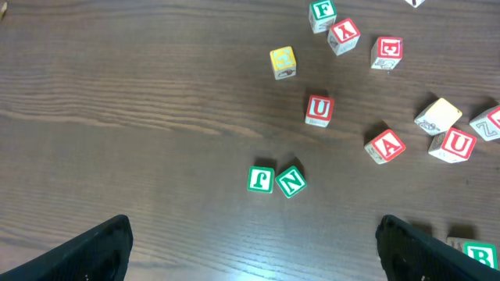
**Do we move right or left to line up with the green-edged block located at (291, 180)?**
Hmm, right.

**From the wrist camera view, how far is the yellow cube located at (283, 62) from the fingertips?**
Something like 28.7 centimeters.

**If the hand keeps moving straight where it points, how far until the fingertips are level with the green-edged block located at (291, 180)?**
18.5 centimeters or so.

**What's the hand-relative offset to the green-framed cube located at (481, 250)?**
It's 24.3 centimeters to the right, 14.9 centimeters down and 11.7 centimeters forward.

